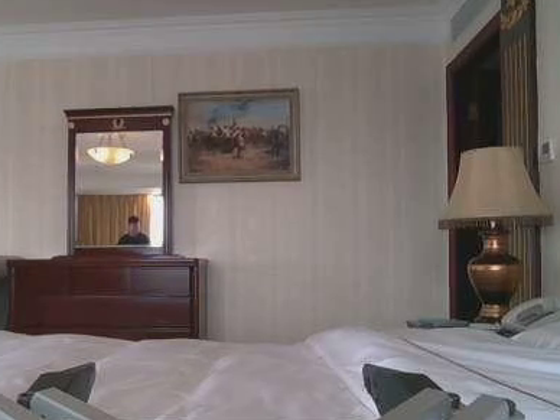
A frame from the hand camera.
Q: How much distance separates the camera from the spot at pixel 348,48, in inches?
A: 152.2 inches.
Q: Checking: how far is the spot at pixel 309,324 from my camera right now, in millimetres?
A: 3682 millimetres.
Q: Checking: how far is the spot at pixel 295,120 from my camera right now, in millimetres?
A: 3802 millimetres.
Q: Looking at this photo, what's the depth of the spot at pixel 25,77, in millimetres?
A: 3770 millimetres.
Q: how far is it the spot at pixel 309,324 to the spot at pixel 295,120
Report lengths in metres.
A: 1.332 metres.
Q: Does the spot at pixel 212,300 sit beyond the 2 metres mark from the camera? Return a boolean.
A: True
